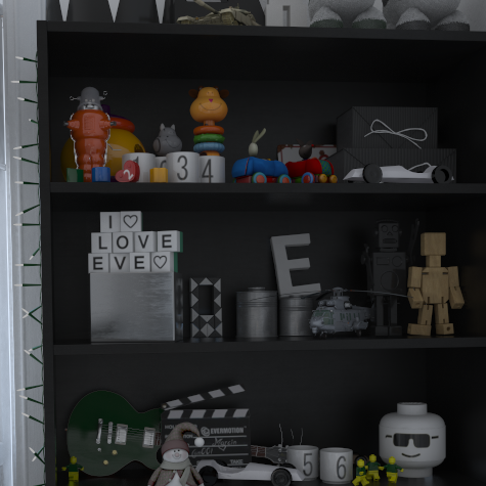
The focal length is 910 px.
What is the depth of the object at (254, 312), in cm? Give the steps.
Opposite edges: (256, 286), (256, 339)
Actual size: about 11.8 cm
Size in pixels = 339 - 286 = 53 px
Distance = focal length * actual size / size in pixels = 910 * 11.8 / 53 = 202.6 cm
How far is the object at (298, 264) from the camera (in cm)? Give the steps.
Opposite edges: (290, 234), (299, 295)
Actual size: about 14.0 cm
Size in pixels = sqrt((299 - 290)^2 + (295 - 234)^2) = 62 px
Distance = focal length * actual size / size in pixels = 910 * 14.0 / 62 = 205.5 cm
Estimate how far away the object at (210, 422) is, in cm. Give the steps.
Opposite edges: (160, 424), (249, 424)
Actual size: about 19.9 cm
Size in pixels = 249 - 160 = 89 px
Distance = focal length * actual size / size in pixels = 910 * 19.9 / 89 = 203.5 cm
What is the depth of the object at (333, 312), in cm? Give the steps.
Opposite edges: (281, 312), (397, 311)
Actual size: about 24.6 cm
Size in pixels = sqrt((397 - 281)^2 + (312 - 311)^2) = 116 px
Distance = focal length * actual size / size in pixels = 910 * 24.6 / 116 = 193.0 cm
